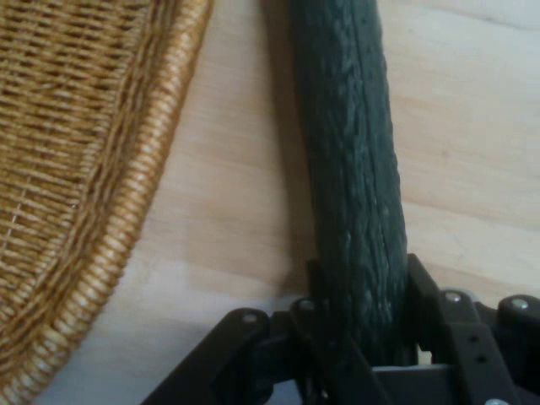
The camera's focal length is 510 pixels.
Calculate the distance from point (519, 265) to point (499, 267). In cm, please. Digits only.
0.8

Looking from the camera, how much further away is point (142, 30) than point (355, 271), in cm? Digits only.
7.5

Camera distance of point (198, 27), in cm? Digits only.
16.2

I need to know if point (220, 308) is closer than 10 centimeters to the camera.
nope

